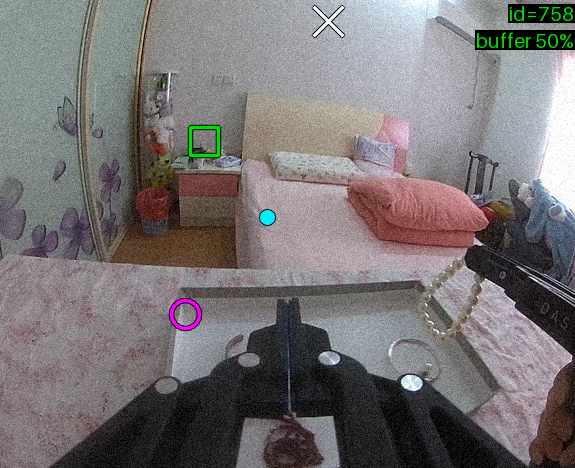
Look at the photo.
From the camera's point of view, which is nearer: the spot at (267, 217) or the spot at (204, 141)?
The spot at (267, 217).
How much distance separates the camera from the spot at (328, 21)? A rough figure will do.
About 1.7m.
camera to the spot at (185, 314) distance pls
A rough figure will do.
About 0.3m.
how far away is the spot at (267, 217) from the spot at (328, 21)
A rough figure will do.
About 1.8m.
